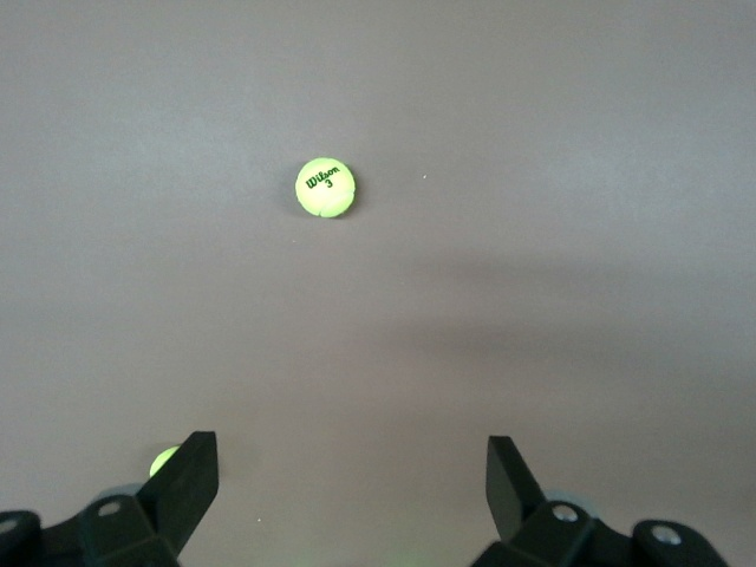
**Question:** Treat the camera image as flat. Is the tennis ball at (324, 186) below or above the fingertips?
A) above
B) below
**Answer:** A

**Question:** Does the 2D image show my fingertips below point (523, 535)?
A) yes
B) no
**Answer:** B

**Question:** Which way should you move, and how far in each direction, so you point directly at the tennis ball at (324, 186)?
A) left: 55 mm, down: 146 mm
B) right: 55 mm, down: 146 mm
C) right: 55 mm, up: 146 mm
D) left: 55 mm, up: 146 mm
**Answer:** D

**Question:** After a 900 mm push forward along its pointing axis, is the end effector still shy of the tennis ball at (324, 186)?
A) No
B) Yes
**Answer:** A

